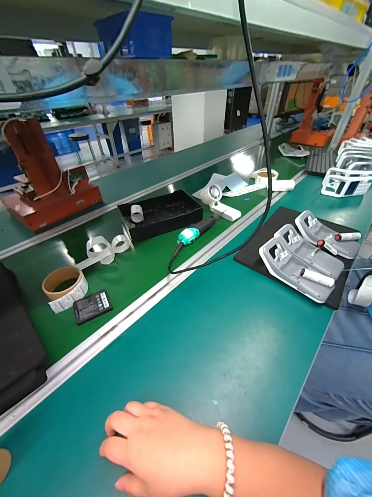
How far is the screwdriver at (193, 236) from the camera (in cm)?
62.5
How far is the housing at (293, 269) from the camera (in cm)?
46.9
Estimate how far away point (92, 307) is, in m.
0.44
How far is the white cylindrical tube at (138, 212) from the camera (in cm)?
69.5
